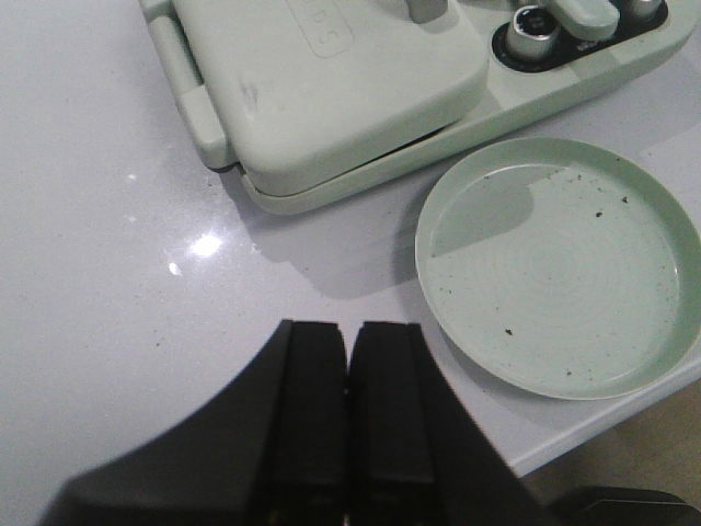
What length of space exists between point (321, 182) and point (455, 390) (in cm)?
15.6

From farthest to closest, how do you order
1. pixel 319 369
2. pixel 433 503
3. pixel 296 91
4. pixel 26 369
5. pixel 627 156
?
1. pixel 627 156
2. pixel 26 369
3. pixel 296 91
4. pixel 319 369
5. pixel 433 503

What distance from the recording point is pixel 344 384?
94 mm

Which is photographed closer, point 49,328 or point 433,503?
point 433,503

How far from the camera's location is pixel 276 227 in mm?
397

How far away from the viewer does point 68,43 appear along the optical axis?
1.609ft

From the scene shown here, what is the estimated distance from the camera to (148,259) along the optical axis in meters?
0.390

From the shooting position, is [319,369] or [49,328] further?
[49,328]

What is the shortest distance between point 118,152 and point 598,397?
386 millimetres

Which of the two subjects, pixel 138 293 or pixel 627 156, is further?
pixel 627 156

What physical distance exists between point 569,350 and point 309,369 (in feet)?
0.948

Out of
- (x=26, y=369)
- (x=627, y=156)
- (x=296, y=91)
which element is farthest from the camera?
(x=627, y=156)

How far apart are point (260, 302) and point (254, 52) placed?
165 millimetres

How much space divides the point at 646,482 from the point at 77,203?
1117mm

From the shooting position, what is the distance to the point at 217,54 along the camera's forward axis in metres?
0.343

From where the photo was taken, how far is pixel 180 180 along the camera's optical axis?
41.8cm

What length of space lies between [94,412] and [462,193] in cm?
28.8

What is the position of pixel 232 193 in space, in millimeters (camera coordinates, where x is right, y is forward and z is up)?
(-91, 411, 35)

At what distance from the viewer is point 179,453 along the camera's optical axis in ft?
0.228

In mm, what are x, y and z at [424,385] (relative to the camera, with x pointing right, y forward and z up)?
(13, 92, -25)

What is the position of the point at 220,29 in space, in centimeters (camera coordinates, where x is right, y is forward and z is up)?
(-8.4, 35.0, 13.6)

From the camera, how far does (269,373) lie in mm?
92

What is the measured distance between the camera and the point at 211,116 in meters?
0.339
